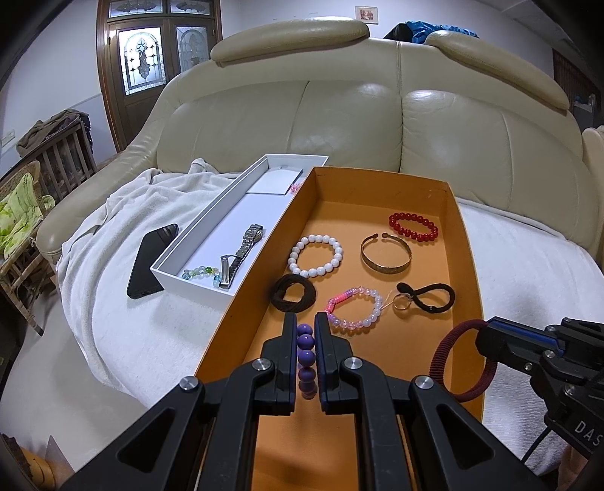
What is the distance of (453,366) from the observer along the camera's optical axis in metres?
0.156

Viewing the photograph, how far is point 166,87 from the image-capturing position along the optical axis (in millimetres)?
722

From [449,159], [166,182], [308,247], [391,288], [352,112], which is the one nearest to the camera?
[391,288]

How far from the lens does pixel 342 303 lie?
222mm

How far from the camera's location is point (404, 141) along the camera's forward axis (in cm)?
43.1

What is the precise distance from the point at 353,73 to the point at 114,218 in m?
0.698

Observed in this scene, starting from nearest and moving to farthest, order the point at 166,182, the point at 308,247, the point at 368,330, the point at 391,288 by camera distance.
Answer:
the point at 368,330
the point at 391,288
the point at 308,247
the point at 166,182

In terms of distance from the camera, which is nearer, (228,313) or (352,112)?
(228,313)

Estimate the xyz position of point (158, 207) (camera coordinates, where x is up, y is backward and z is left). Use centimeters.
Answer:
(8.1, -40.2, 29.0)

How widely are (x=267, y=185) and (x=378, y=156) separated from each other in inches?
9.29

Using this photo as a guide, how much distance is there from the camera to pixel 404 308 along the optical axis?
0.675 feet

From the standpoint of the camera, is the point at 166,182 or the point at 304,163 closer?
the point at 304,163

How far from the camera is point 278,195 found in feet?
1.285

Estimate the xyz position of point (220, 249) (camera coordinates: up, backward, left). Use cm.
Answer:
(-0.5, -29.7, 10.8)

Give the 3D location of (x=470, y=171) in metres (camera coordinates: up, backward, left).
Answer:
(0.155, -0.360, -0.337)

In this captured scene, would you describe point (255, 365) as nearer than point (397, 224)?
Yes

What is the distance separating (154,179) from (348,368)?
2.328ft

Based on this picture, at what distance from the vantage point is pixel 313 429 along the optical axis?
14.0 cm

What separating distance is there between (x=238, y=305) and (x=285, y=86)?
0.571 m

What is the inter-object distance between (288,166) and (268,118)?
0.148 metres

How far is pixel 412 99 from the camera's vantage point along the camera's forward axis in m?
0.421

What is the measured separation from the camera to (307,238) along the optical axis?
0.946ft

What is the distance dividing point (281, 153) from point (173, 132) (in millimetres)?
404
